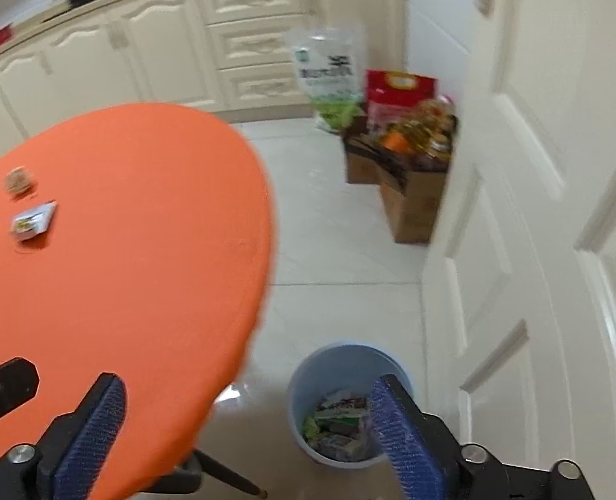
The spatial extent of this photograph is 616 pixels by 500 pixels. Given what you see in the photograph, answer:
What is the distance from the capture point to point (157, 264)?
0.863 feet

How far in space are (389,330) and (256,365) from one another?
38.0cm

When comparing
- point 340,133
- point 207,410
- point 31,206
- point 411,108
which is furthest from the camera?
point 340,133

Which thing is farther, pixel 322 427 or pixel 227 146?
pixel 322 427

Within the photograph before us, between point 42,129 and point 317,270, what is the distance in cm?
169.4

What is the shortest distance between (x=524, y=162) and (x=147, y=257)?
46.3cm

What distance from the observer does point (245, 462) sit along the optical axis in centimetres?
77.6

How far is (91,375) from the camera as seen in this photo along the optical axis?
205 millimetres

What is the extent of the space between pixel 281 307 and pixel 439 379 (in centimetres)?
49.0

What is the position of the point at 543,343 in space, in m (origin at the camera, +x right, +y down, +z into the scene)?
(0.284, 0.099, 0.362)

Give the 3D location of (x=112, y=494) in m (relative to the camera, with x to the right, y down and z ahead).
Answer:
(-0.107, 0.140, 0.154)

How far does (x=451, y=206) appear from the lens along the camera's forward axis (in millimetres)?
776

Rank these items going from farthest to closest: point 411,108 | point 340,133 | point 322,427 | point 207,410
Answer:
1. point 340,133
2. point 411,108
3. point 322,427
4. point 207,410

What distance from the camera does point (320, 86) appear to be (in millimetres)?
1405

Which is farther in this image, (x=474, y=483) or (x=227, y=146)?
(x=227, y=146)

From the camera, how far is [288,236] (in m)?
1.221

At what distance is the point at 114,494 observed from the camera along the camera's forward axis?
0.155m

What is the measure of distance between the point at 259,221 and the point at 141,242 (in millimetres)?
99

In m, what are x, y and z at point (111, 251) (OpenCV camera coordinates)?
(-0.161, -0.001, 0.275)

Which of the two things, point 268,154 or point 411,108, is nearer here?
point 411,108

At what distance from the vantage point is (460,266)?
745 millimetres

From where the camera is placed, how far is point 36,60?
125.4 centimetres

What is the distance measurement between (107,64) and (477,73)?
1537 mm
